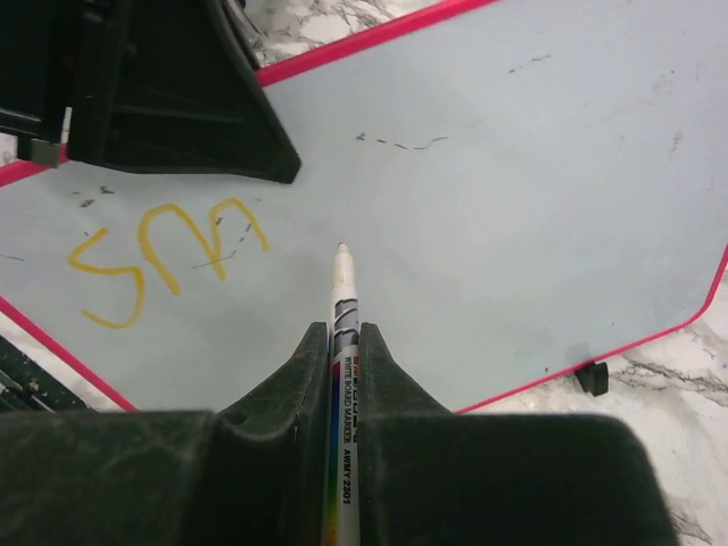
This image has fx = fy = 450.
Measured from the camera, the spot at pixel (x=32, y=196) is 18 cm away.
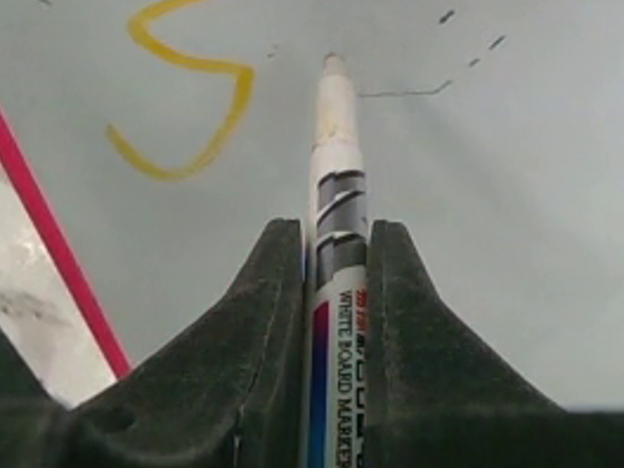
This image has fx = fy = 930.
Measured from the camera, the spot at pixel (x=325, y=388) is 10 cm away.
